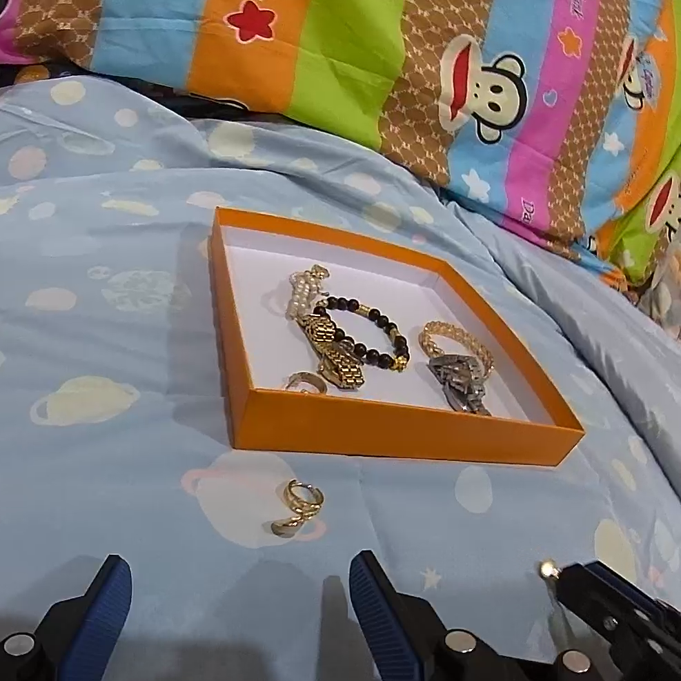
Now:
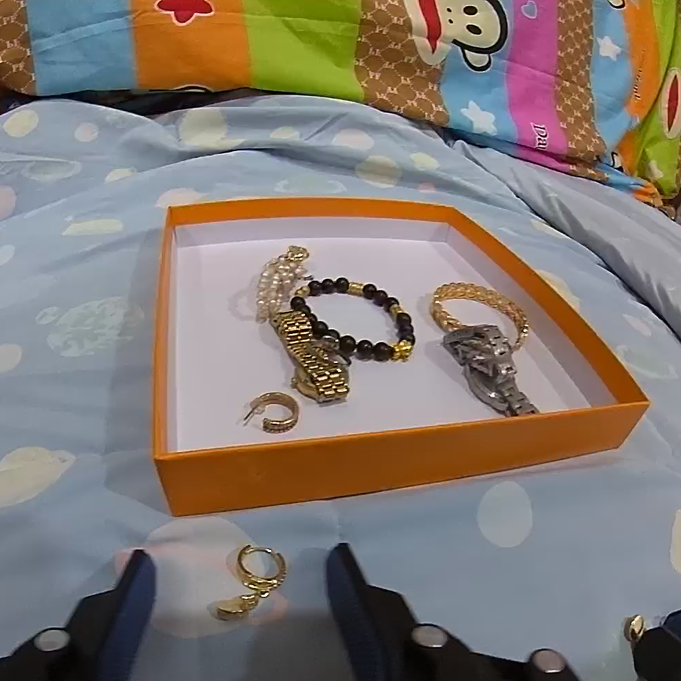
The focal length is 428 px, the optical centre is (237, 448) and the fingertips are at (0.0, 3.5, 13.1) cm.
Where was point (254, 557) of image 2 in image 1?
[298, 489]
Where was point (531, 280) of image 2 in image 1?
[502, 330]
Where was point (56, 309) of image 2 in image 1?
[108, 269]
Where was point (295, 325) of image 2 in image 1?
[323, 326]
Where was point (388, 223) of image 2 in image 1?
[391, 264]
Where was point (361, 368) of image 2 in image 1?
[368, 370]
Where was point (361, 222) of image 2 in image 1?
[370, 258]
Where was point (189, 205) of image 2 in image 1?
[233, 209]
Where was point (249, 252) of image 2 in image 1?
[275, 262]
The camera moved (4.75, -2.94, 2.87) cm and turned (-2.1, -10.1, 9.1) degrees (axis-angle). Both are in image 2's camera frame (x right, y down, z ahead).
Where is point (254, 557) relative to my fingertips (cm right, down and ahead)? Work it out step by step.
In image 1: (298, 489)
Lens distortion: small
With the camera's turn undone = (298, 489) rotated by (2.1, 10.1, -9.1) degrees = (382, 458)
Disparity in x = 382 - 254 = 128 px
Pixels from centre = 382 - 237 = 145 px
Depth = (focal length * move right - pixels from centre * move ahead) / disparity = (428 * 4.75 - 145 * 2.87) / 128 = (2033 - 416.15) / 128 = 1616.85 / 128 = 12.6 cm
Right of the camera = (x - centre x) * depth / focal length = (254 - 237) * 12.6 / 428 = 0.5 cm
Down from the camera = (y - centre y) * depth / focal length = (557 - 448) * 12.6 / 428 = 3.2 cm
Offset = (right, down, depth) - fingertips = (0.5, 3.2, 12.6) - (0.0, 3.5, 13.1) = (0.5, -0.3, -0.5) cm
If I closed now, would that point be between the fingertips? yes
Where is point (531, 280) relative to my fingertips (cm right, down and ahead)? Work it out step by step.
In image 1: (502, 330)
Lens distortion: too large to triangulate
Depth: about 18.9 cm
Right of the camera: about 17.0 cm
Down from the camera: about -9.7 cm
Offset = (right, down, depth) - fingertips = (17.0, -9.7, 18.9) - (0.0, 3.5, 13.1) = (17.0, -13.2, 5.8) cm
If I closed now, would that point be between the fingertips? no
